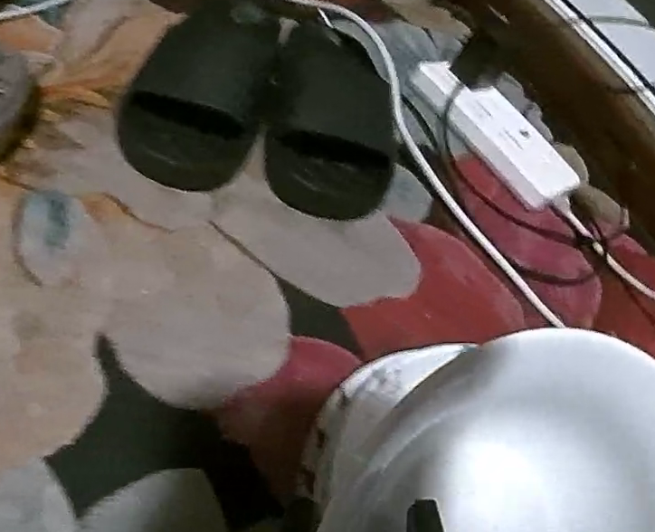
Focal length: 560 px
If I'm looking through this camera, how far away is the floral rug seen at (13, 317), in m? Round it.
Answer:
~0.27 m
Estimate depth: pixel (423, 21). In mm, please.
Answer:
~644 mm
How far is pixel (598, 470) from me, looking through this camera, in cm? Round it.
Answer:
~12 cm
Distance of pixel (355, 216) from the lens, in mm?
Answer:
~393 mm
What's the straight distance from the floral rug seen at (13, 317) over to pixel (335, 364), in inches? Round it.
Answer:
~7 in
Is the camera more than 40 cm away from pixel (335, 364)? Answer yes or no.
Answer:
no
